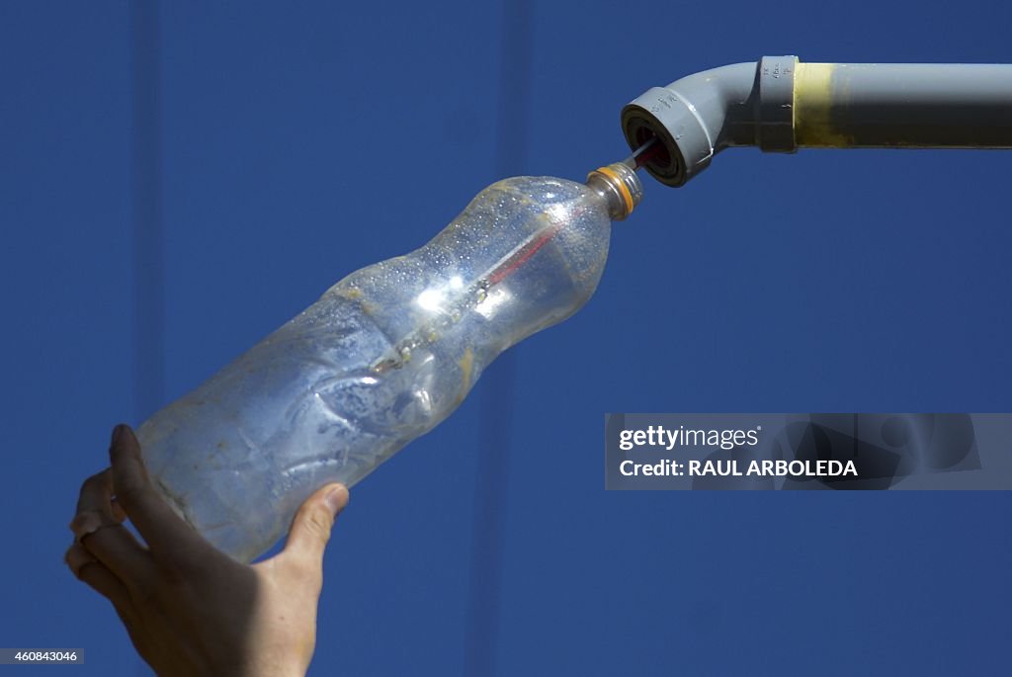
> Let me know how far beyond the pipe fitting at [715, 116] the spot at pixel [360, 289] sits along the viewing direction. Use a full sentence.
Taking the pipe fitting at [715, 116] as the reference, the spot at pixel [360, 289] is farther away by 0.20 meters.
> Using depth, how far is the clear plastic bottle at [381, 358] from the pipe fitting at [715, 116]? Use a full sentence.
The 3D distance between the clear plastic bottle at [381, 358] and the pipe fitting at [715, 116] comes to 0.28 meters.
> How far into the scene is the clear plastic bottle at [381, 358], counting from the camera? Use a full sentence.
The clear plastic bottle at [381, 358] appears at a camera distance of 1.33 meters.
> I need the actual distance from the spot at pixel [179, 540] to the spot at pixel [360, 289], not the on-screen one. Use a full sentence.
The spot at pixel [360, 289] lies at a distance from the spot at pixel [179, 540] of about 0.41 meters.
> Check which of the spot at pixel [532, 237] and the spot at pixel [179, 540] is farther from the camera. Use a full sentence.
In this photo, of the spot at pixel [532, 237] and the spot at pixel [179, 540], the more distant one is the spot at pixel [532, 237].
> Camera distance of the spot at pixel [248, 547]? Use a full sentence.
From the look of it, the spot at pixel [248, 547] is 1.20 meters from the camera.
> Could you work out the distance between the spot at pixel [248, 547] and the spot at pixel [532, 237]? Use a full sentence.
The Euclidean distance from the spot at pixel [248, 547] to the spot at pixel [532, 237] measures 0.29 meters.
